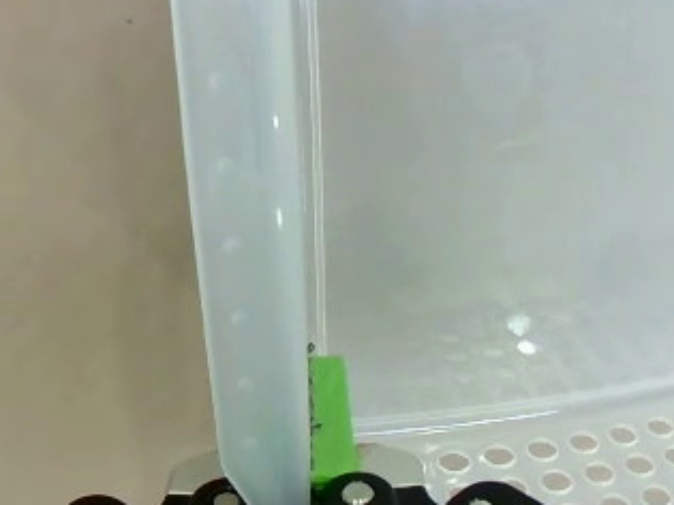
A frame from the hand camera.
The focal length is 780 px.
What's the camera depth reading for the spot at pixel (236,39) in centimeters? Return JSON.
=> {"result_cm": 8.1}
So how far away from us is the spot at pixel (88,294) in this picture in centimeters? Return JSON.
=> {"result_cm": 19.1}
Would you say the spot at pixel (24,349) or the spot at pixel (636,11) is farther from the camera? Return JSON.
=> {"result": "spot at pixel (24,349)"}
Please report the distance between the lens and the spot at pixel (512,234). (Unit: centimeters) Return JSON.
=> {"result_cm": 19.2}
